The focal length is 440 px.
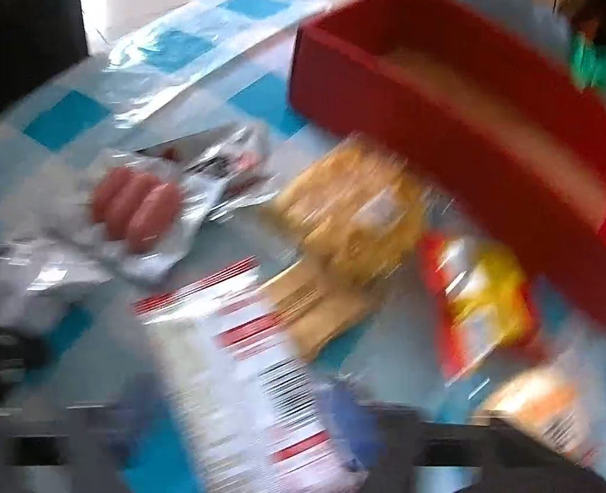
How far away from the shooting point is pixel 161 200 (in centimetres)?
22.5

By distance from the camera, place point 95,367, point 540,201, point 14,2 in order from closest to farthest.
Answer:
point 95,367 < point 540,201 < point 14,2

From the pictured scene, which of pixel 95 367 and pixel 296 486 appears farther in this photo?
pixel 95 367

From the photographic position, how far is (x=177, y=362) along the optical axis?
0.13 meters

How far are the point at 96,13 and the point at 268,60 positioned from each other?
0.70 metres

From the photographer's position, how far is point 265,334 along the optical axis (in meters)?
0.14

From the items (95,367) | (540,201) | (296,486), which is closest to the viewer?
(296,486)

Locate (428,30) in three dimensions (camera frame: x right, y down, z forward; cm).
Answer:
(11.9, -19.7, 35.3)

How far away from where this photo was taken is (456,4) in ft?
1.06

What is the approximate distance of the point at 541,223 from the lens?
0.23 metres

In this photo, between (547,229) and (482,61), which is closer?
(547,229)

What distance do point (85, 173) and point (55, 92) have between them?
0.348ft

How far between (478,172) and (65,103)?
286mm

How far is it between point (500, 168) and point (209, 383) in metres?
0.19

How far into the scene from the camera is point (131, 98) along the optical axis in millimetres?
285

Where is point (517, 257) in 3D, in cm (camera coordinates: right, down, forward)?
(13.6, 0.4, 25.1)

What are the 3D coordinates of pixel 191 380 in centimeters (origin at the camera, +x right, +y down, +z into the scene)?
(-3.4, 4.1, 12.7)

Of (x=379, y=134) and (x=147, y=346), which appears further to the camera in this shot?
(x=379, y=134)

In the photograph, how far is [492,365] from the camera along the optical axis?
8.98 inches

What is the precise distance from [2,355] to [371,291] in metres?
0.18

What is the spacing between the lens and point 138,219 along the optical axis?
21.8cm

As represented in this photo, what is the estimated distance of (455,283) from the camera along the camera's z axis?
217 mm

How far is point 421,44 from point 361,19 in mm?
89
